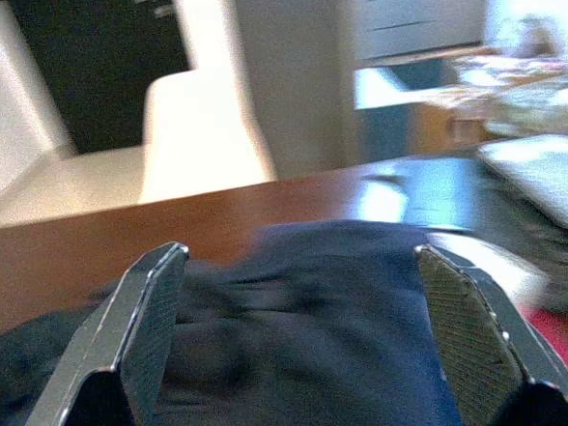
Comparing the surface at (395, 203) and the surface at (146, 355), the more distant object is the surface at (395, 203).
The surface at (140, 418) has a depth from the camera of 0.075 m.
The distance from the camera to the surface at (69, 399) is 0.062 m.
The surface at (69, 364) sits 0.068 m from the camera.
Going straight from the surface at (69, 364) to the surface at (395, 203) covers 0.452 m.
